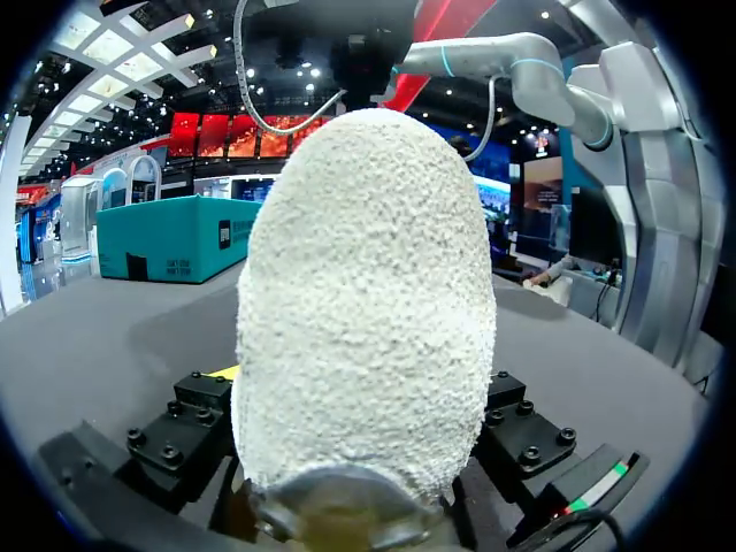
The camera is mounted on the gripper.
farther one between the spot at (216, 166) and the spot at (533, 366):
spot at (216, 166)
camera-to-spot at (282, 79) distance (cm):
380
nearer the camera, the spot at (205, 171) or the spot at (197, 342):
spot at (197, 342)
